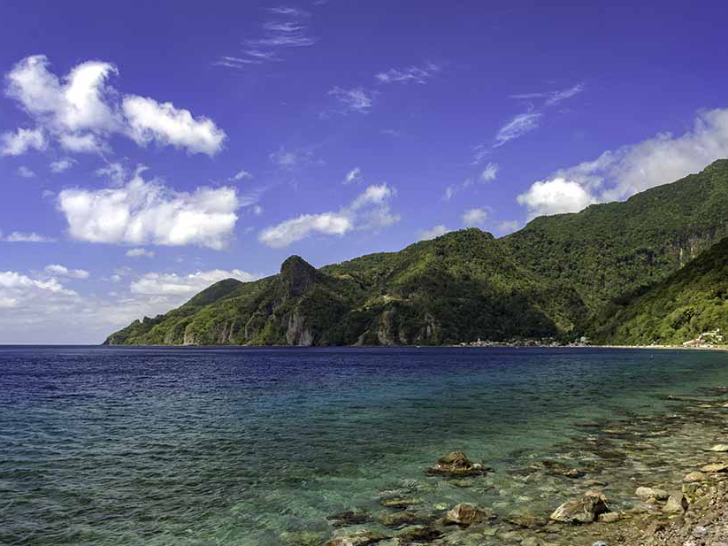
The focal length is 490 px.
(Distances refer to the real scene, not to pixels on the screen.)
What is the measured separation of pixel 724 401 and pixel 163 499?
47.3 m

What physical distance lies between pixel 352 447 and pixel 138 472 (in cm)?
1145

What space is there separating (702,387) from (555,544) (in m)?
55.6

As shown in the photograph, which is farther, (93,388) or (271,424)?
(93,388)

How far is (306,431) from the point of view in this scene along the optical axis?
3430 centimetres

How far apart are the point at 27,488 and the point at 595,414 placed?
37.7 m

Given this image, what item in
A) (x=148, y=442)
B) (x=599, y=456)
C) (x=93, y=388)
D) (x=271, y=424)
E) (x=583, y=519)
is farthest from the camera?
(x=93, y=388)

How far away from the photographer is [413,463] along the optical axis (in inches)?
971

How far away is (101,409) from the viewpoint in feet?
154

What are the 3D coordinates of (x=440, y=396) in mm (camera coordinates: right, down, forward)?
(8734, 14064, 56259)

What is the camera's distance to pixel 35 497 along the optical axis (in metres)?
19.8

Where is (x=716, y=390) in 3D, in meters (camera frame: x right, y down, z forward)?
(37.58, 12.64, 53.30)

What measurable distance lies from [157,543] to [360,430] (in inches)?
796

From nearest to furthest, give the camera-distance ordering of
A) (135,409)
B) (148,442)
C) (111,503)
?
(111,503) → (148,442) → (135,409)

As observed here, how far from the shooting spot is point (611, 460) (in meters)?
23.5

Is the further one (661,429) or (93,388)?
(93,388)

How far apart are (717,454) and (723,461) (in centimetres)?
217

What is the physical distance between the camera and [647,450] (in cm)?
2531

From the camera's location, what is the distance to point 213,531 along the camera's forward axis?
16113mm

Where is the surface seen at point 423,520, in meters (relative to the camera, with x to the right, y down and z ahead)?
(1.97, 8.27, 16.45)

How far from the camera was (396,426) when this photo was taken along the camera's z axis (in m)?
35.7

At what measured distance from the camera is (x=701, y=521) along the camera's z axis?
1417cm

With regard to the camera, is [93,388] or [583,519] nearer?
[583,519]
